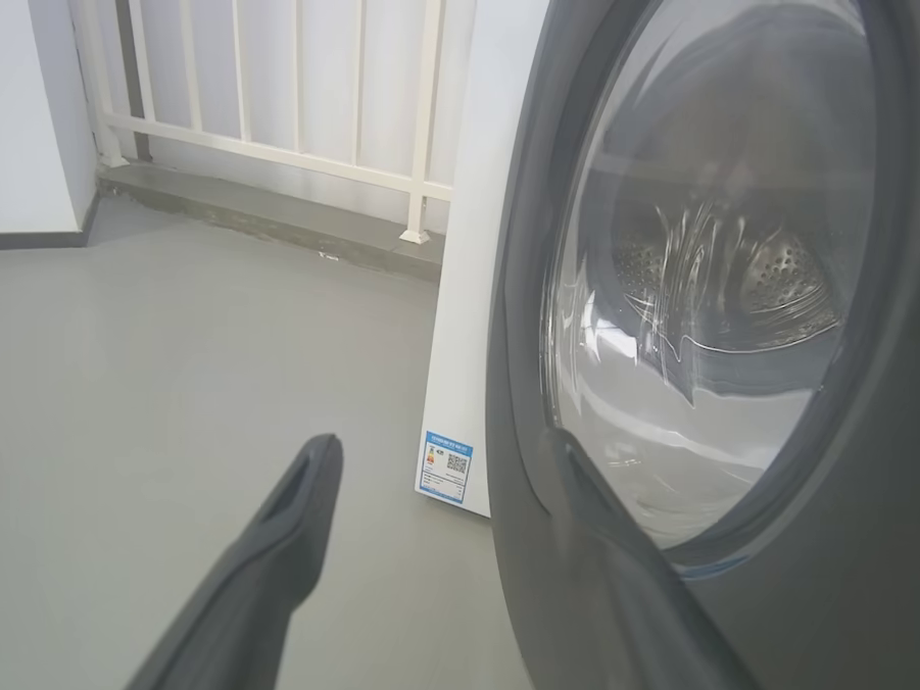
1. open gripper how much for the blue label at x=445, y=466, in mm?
65 mm
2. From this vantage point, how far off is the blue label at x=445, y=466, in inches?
26 in
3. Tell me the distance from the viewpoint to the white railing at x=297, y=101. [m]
1.29 m
